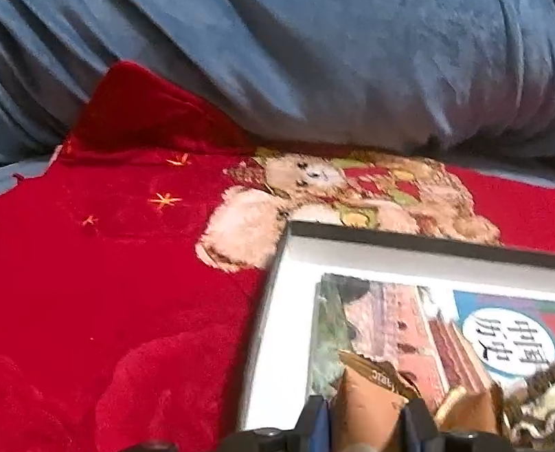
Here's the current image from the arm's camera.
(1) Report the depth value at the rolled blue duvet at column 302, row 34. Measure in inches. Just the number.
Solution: 22.0
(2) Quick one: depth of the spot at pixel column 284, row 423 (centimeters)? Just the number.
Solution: 26.9
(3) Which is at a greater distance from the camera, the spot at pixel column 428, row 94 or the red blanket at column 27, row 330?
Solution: spot at pixel column 428, row 94
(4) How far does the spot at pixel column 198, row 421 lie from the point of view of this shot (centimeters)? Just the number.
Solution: 27.1
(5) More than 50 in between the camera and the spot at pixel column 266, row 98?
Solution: no
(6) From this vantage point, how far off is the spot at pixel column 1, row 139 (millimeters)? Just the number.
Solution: 578
